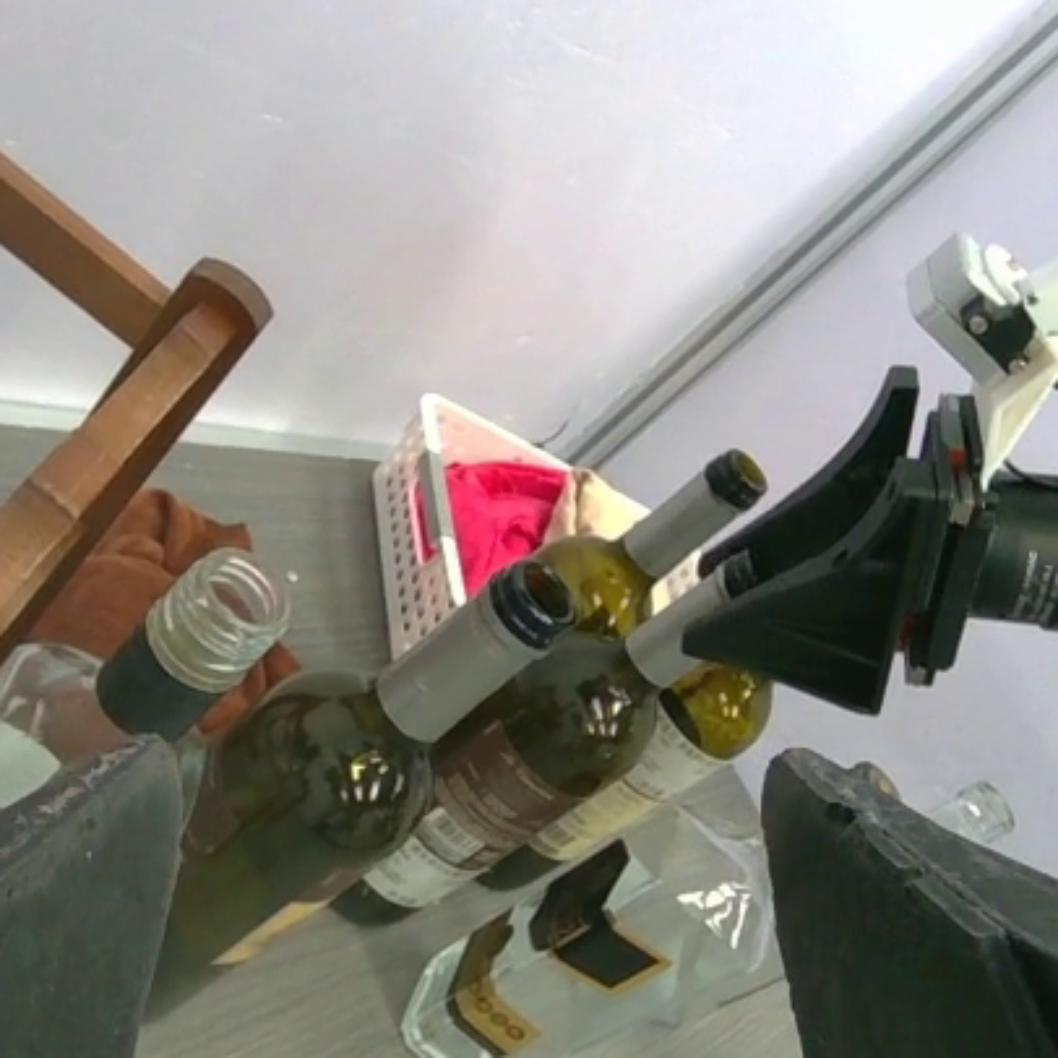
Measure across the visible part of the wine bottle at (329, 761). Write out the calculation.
True size: about 6.8 cm
Opposite edges: (277, 692), (394, 848)
Size in the image = sqrt((394 - 277)^2 + (848 - 692)^2) = 195 px
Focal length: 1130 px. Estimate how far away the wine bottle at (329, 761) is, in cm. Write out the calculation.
Depth = focal length * true size / size in the image = 1130 * 6.8 / 195 = 39.4 cm
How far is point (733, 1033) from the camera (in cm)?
76.1
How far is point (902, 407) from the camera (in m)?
0.432
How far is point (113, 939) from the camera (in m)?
0.122
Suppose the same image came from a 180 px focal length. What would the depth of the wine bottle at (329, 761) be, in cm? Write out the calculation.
Depth = focal length * true size / size in the image = 180 * 6.8 / 195 = 6.3 cm
